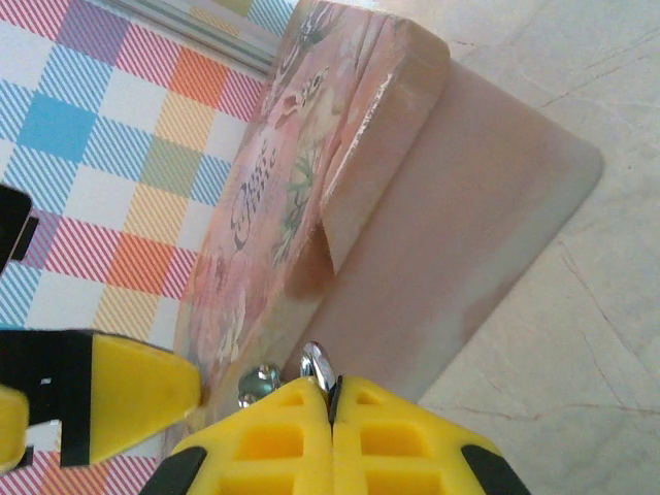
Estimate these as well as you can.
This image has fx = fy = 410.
What depth does the camera see the spot at 140,268 at? -> about 67.5cm
I'm trying to tell which is farther from the camera, the spot at 118,223 or the spot at 398,414. -> the spot at 118,223
The spot at 426,245 nearer to the lens than the spot at 73,90? Yes or no? -> yes
Depth of the spot at 114,461 from the viewer? -> about 64.7cm
Report the depth value at the spot at 382,226. -> about 12.2cm
What's the spatial distance between the spot at 426,245 and the spot at 382,226? -> about 1.8cm
